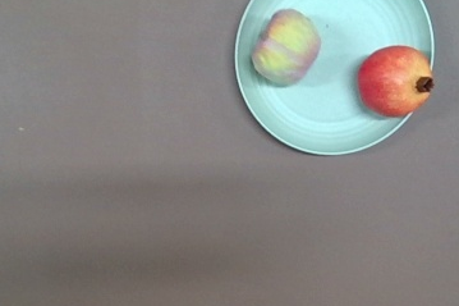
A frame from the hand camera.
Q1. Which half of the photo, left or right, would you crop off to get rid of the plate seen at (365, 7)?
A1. right

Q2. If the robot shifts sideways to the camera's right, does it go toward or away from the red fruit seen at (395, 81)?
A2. toward

